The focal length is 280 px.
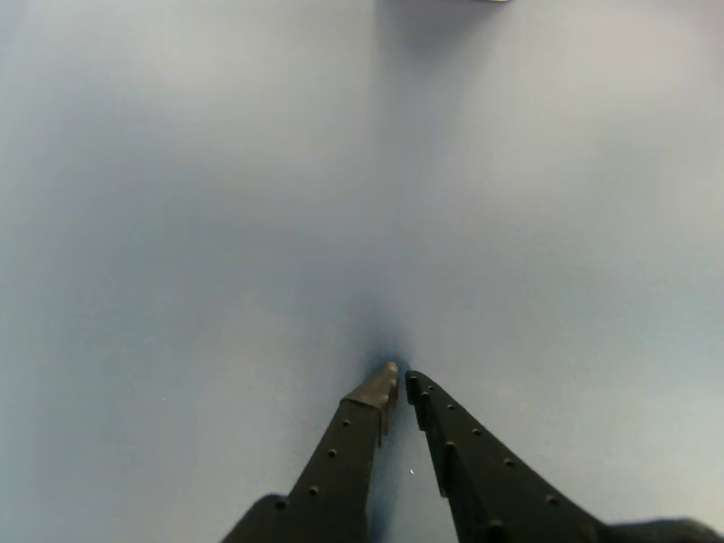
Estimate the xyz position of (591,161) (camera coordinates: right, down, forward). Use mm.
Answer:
(113, -52, 132)

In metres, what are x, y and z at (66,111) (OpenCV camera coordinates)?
(-0.135, -0.075, 0.128)

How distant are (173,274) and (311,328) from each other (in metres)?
0.068

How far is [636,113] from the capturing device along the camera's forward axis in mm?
132

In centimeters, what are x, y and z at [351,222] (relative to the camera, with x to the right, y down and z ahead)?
(-0.1, -2.3, 12.9)

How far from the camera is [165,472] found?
0.130 metres

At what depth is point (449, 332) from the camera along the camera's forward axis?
13.1 cm

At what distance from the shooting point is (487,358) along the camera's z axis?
131 mm

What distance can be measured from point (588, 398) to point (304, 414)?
13.4cm

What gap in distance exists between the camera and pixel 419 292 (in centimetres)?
13.0

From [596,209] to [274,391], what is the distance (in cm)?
17.3

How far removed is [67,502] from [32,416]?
0.045 m

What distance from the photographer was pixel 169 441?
0.129 m

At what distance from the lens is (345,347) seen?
5.14 inches

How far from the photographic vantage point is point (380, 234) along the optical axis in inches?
5.09

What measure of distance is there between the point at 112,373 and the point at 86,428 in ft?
0.095

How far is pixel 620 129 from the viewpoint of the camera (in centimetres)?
13.2

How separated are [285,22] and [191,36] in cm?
4.5
